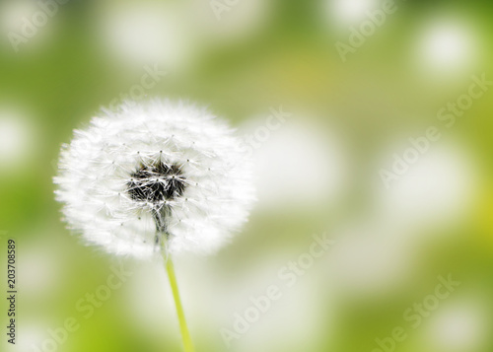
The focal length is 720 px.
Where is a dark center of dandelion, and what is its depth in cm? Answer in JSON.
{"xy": [157, 182], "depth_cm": 16.1}
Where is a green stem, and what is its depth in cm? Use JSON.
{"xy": [178, 305], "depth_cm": 15.8}
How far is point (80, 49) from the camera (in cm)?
21.2
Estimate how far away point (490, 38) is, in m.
0.215
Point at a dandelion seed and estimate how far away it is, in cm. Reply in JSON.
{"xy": [154, 180], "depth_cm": 16.1}
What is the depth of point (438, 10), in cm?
21.6
